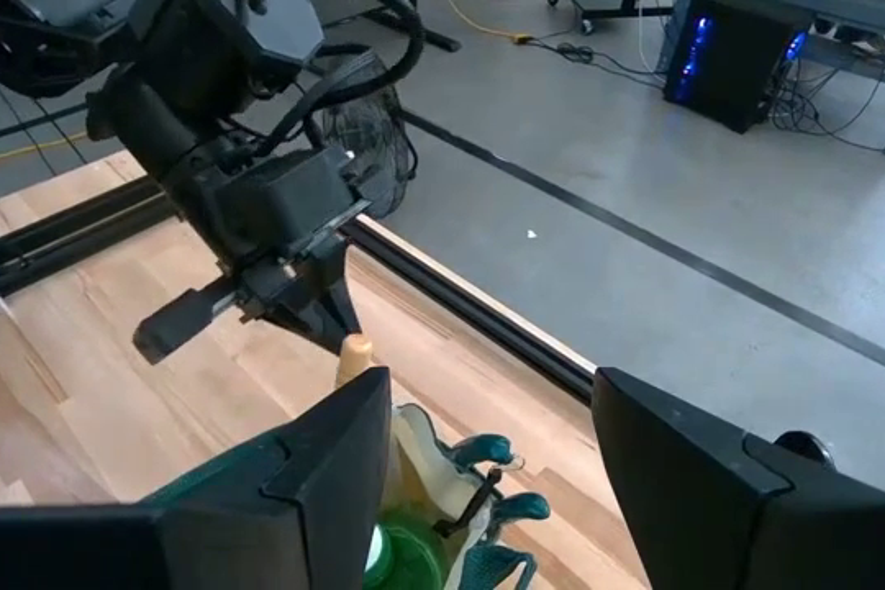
Moving straight along its axis, the tool tip reaches the level of the wooden handle at [354, 354] after 201 mm.
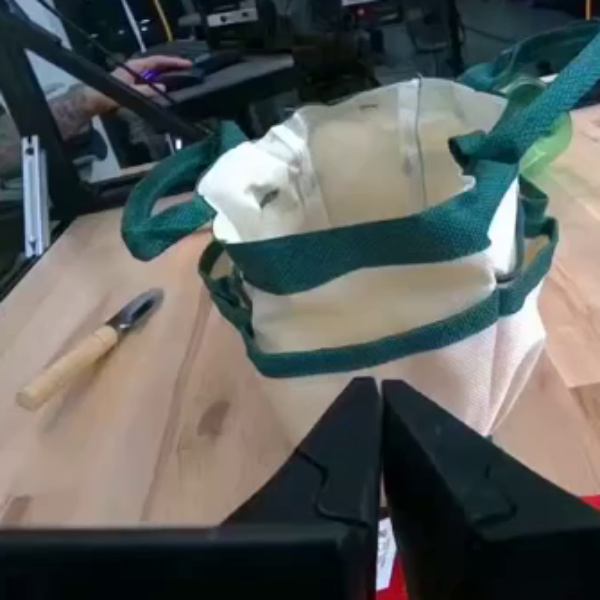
Moving straight along its axis, the tool tip reaches the level of the bag at [369, 271] after 92 mm.
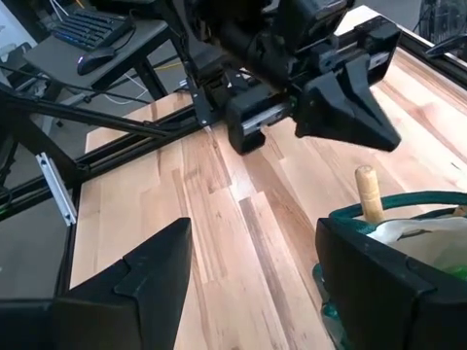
Moving straight along its axis, the tool tip reaches the level of the wooden handle at [376, 218] after 137 mm.
